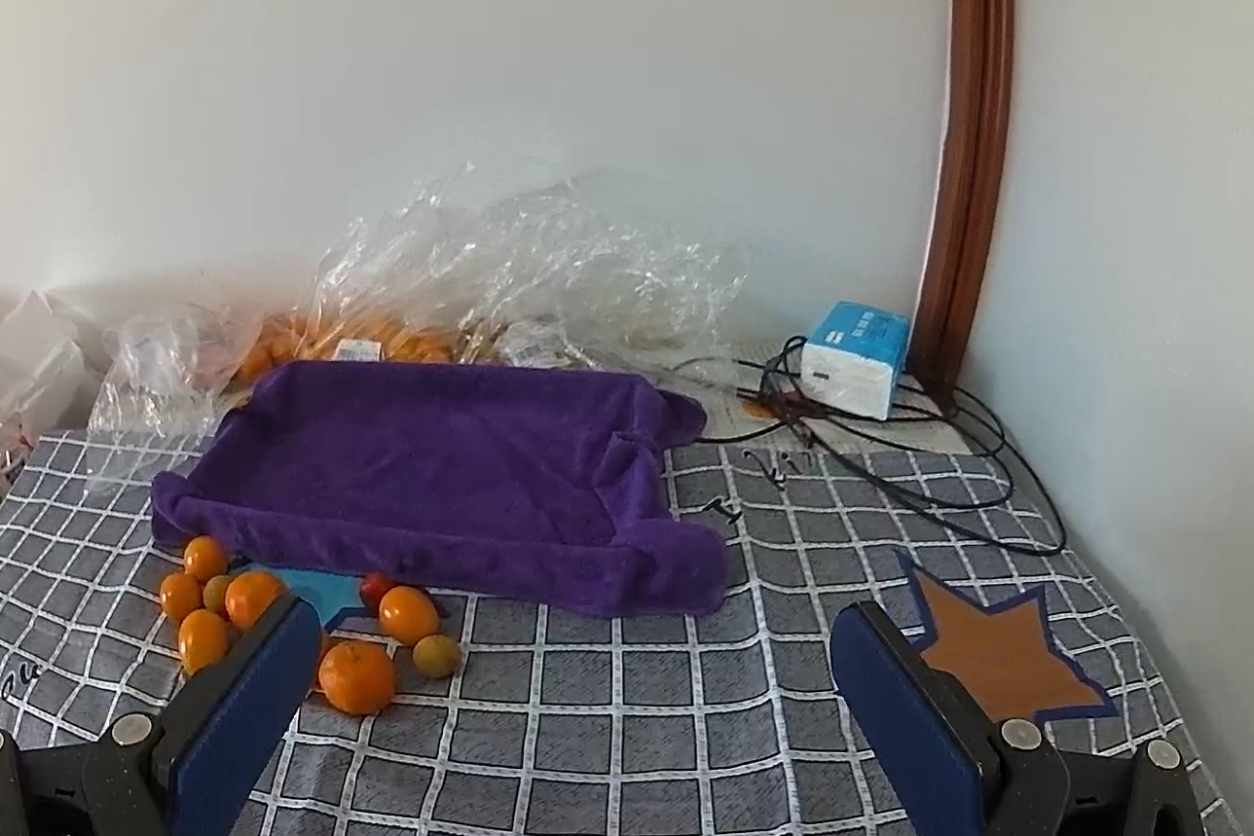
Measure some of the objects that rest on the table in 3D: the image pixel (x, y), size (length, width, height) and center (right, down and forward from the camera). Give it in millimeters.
orange fruit: [407, 614], [30, 24, 23], [-119, 113, 303] mm

